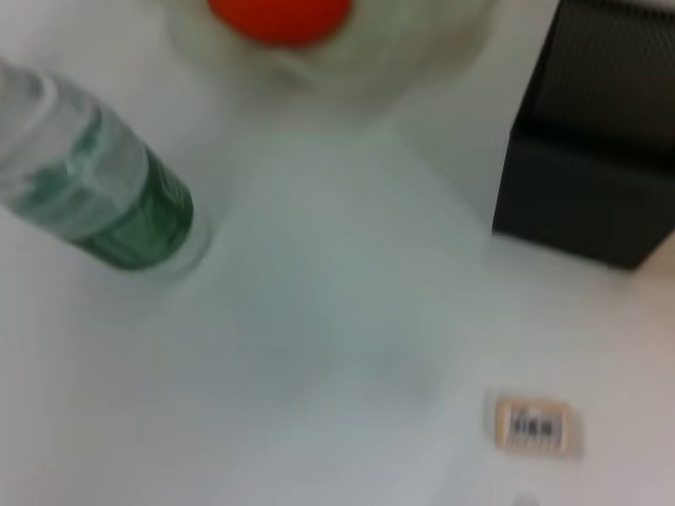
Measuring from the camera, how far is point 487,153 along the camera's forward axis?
0.348 meters

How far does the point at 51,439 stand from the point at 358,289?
178 mm

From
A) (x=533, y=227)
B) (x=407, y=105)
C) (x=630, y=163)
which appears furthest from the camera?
(x=407, y=105)

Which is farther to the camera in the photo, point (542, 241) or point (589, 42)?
point (542, 241)

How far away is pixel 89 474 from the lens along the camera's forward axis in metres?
0.326

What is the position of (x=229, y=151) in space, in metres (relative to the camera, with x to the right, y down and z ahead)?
(-0.067, -0.060, 0.374)

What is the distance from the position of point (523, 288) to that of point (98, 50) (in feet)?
0.992

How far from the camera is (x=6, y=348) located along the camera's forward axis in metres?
0.356

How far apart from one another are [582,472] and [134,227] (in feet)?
0.756

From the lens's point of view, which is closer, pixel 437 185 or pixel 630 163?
pixel 630 163

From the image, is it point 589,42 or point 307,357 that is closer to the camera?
point 589,42

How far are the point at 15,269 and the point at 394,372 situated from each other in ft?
0.744

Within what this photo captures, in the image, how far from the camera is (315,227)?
0.350 meters

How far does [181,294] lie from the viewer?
350 mm

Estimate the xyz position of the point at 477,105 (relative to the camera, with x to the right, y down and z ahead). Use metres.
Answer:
(0.074, -0.083, 0.358)

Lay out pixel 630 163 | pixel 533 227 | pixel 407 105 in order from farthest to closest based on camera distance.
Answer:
pixel 407 105 > pixel 533 227 > pixel 630 163

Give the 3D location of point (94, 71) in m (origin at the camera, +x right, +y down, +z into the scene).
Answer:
(-0.158, -0.116, 0.408)

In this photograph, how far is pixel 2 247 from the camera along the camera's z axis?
0.378 meters

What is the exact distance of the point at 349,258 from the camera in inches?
13.43

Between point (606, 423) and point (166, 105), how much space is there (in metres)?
0.300

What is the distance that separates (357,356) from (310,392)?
2.9 cm

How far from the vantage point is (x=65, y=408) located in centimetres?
33.9

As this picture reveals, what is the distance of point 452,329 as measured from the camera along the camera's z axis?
0.320 m
